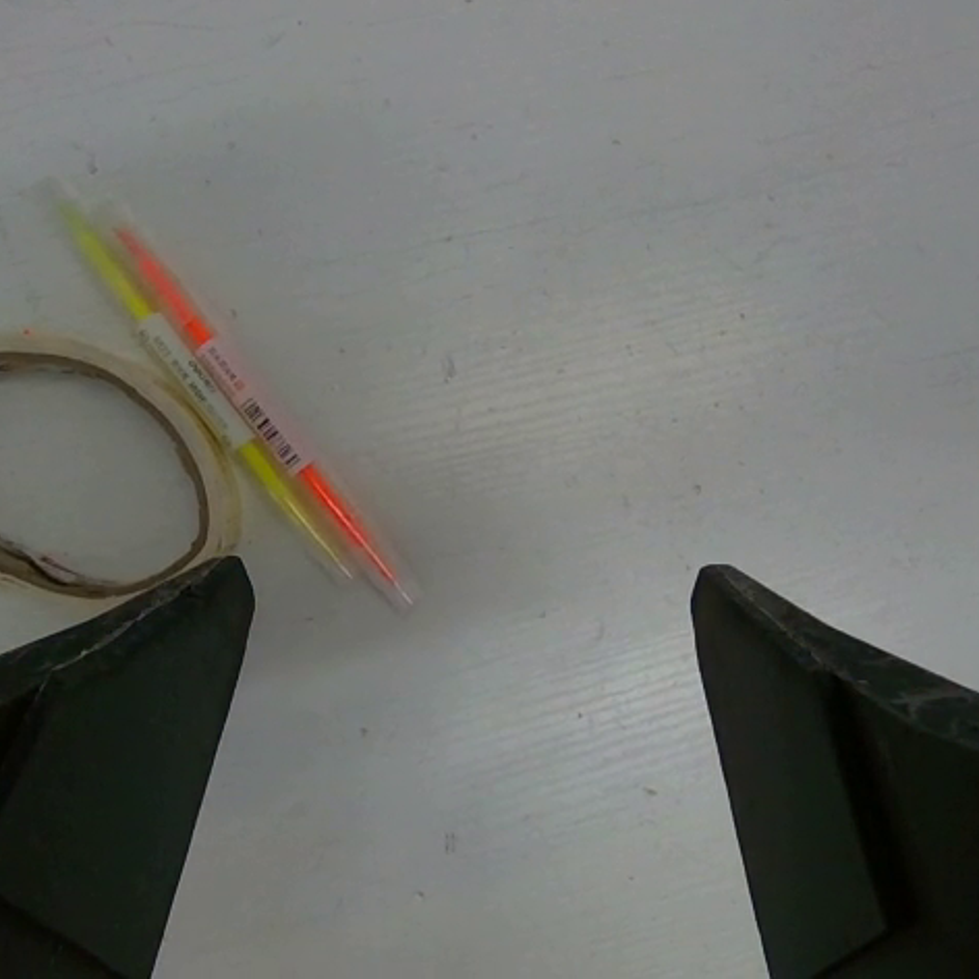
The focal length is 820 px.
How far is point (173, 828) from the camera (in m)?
0.118
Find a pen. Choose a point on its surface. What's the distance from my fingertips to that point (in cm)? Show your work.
Where the fingertips would meet: at (467, 580), depth ≈ 14.9 cm
Pen: at (154, 330), depth ≈ 24.9 cm
Forward = object depth - fingertip depth = 24.9 - 14.9 = 10.0 cm
Right of the fingertips ≈ -10.0 cm
Down from the fingertips ≈ -6.5 cm
Distance = √(forward² + right² + down²) = √(10.0² + (-10.0)² + (-6.5)²) = 15.6 cm
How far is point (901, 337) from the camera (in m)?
0.272
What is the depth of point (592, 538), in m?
0.264
